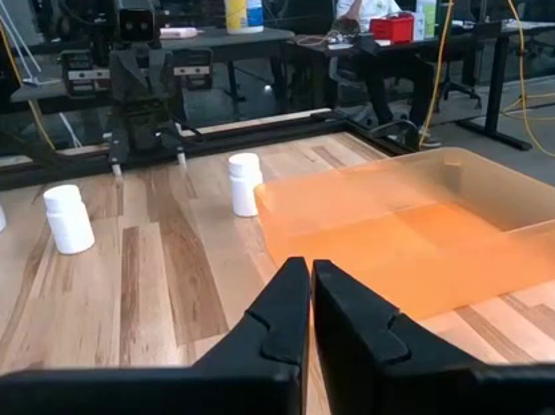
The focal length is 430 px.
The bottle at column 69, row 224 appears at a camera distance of 47.5cm.
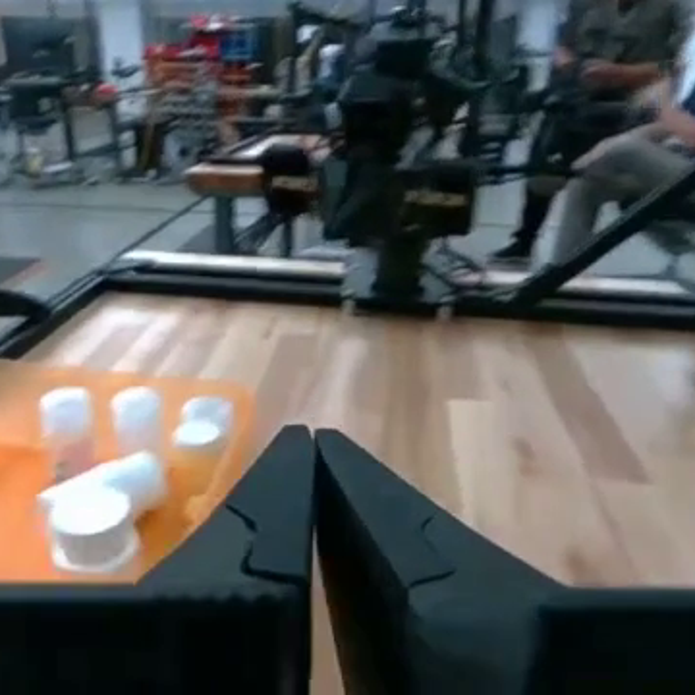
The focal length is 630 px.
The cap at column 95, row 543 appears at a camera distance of 28.9cm.
